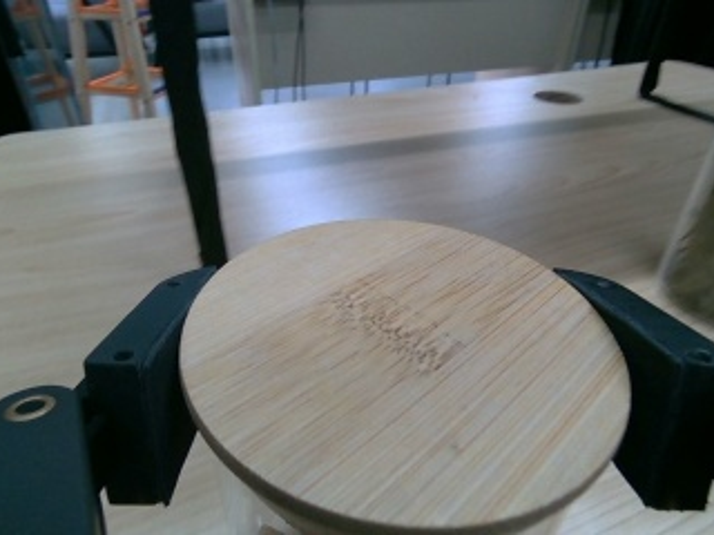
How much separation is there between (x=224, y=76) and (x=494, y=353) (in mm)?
3088

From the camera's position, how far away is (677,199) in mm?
338

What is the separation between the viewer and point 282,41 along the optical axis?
1451 mm

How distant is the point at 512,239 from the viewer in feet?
0.964

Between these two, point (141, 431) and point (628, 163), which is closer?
point (141, 431)

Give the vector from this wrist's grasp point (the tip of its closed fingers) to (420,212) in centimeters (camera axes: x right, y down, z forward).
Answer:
(3.6, -4.3, 20.5)

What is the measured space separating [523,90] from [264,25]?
1113mm

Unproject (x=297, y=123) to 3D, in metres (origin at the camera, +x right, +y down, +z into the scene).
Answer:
(-0.056, -0.135, 0.455)

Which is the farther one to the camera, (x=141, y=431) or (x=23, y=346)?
(x=23, y=346)

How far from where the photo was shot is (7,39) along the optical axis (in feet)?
3.337

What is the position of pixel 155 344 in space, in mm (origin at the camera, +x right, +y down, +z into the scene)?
(-30, 11, 71)

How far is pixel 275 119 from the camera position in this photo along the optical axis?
0.463m

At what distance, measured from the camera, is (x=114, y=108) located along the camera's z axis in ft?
7.718

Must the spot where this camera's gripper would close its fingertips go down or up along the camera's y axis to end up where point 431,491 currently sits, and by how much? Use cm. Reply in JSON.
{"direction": "down", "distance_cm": 1.8}

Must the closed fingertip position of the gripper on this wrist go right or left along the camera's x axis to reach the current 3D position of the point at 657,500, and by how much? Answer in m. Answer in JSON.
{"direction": "right", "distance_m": 0.040}

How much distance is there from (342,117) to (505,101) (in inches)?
6.84

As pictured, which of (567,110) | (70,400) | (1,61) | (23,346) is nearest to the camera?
(70,400)

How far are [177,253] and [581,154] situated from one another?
12.58 inches

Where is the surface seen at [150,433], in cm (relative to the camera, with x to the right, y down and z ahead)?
(-3.0, 2.4, 6.8)

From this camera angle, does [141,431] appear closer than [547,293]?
Yes

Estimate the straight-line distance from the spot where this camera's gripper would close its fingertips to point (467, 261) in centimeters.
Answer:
2.6

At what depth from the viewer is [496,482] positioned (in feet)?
0.187

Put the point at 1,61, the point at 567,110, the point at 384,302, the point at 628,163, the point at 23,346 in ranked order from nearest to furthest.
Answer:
the point at 384,302 < the point at 23,346 < the point at 628,163 < the point at 567,110 < the point at 1,61

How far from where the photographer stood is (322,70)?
1.550 m

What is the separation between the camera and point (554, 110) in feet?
1.597

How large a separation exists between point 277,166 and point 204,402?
0.332m
